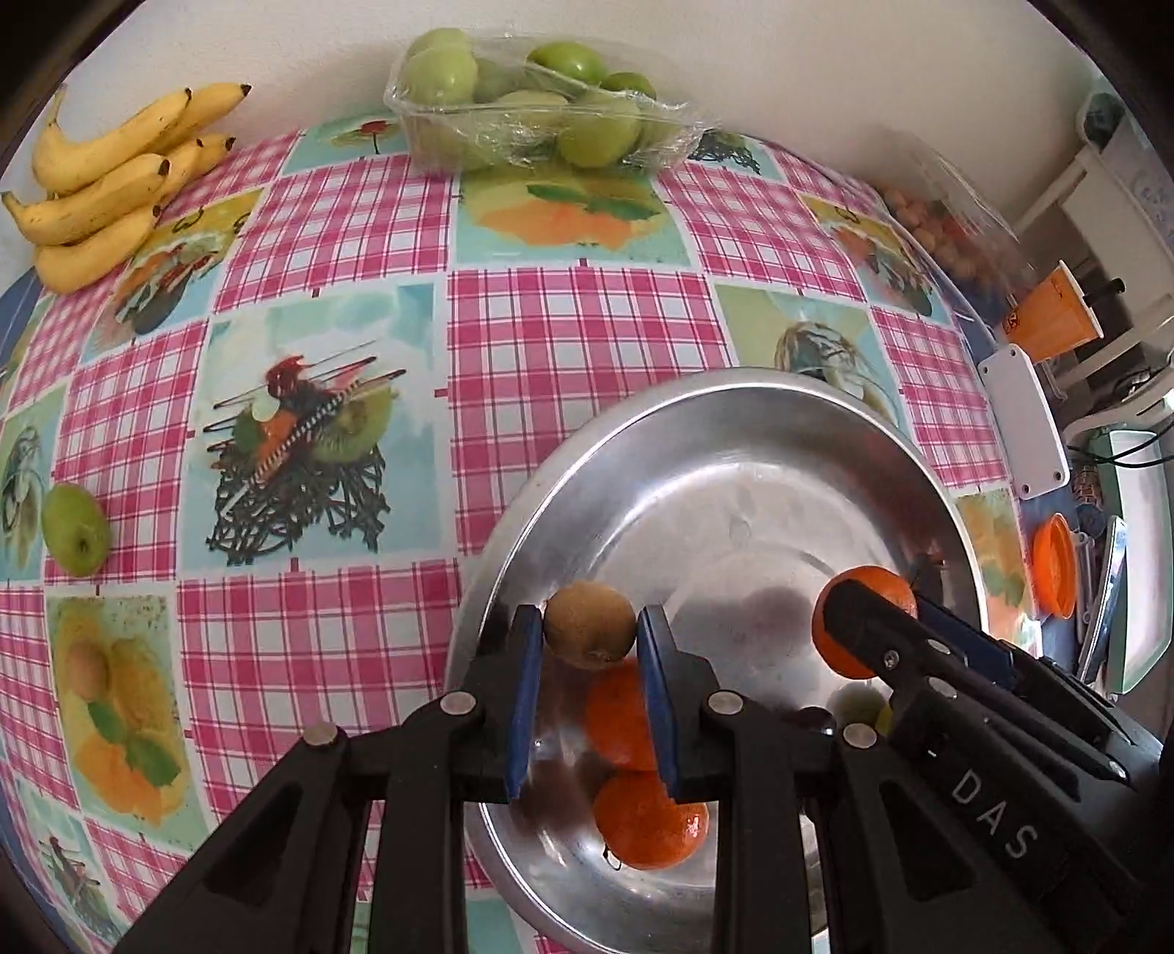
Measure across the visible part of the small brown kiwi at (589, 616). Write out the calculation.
True size ~ 2.5 cm
Edge pixels: (589, 581), (589, 669)
Size in pixels = 669 - 581 = 88 px
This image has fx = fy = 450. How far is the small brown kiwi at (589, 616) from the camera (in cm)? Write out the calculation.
Distance = focal length * true size / size in pixels = 450 * 2.5 / 88 = 12.8 cm
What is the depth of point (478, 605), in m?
0.11
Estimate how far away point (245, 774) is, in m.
0.11
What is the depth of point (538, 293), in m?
0.18
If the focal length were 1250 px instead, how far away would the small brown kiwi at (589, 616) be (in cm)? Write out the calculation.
Distance = focal length * true size / size in pixels = 1250 * 2.5 / 88 = 35.5 cm
